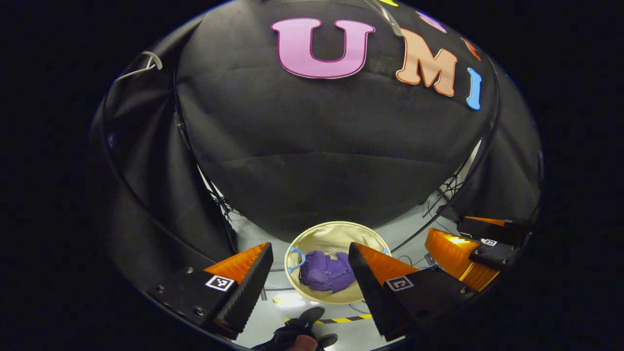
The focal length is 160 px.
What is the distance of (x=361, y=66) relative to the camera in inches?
12.35

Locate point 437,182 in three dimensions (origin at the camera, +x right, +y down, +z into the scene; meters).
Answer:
(0.711, 0.017, 0.671)

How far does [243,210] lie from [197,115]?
539 millimetres

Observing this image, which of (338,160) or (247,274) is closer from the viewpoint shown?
(247,274)

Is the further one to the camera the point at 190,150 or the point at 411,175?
the point at 411,175

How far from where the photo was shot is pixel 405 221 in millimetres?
1055

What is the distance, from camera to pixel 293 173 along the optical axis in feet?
1.864

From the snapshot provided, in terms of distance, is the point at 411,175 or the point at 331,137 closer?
the point at 331,137

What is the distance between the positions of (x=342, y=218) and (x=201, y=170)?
0.745 metres

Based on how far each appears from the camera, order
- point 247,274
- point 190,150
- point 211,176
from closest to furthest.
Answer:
point 247,274
point 190,150
point 211,176

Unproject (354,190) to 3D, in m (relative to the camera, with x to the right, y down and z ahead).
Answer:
(0.183, 0.054, 0.656)

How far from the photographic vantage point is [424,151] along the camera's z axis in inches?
20.06

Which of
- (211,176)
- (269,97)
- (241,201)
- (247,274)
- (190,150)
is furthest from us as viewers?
(241,201)

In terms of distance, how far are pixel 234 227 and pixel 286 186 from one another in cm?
71.3

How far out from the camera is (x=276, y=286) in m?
0.752

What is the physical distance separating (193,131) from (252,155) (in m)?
0.244

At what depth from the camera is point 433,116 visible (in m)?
0.395

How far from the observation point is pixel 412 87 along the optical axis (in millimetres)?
340

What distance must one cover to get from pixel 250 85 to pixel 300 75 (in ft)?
0.467

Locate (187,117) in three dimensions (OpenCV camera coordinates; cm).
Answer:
(-41.1, -23.1, 35.1)

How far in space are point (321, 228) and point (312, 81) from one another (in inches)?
21.05

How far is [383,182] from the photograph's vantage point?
630 mm

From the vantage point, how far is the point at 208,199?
22.97 inches
